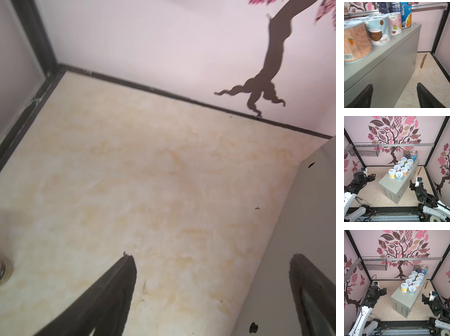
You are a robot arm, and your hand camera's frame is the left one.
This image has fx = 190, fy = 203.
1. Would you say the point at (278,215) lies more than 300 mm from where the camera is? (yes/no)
Yes
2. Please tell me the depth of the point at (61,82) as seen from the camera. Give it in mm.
Approximately 544 mm
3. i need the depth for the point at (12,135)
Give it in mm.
Approximately 501 mm
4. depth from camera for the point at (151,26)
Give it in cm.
Approximately 46.7 cm
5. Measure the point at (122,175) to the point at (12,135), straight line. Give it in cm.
Approximately 25.8 cm
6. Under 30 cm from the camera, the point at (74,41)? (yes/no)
No
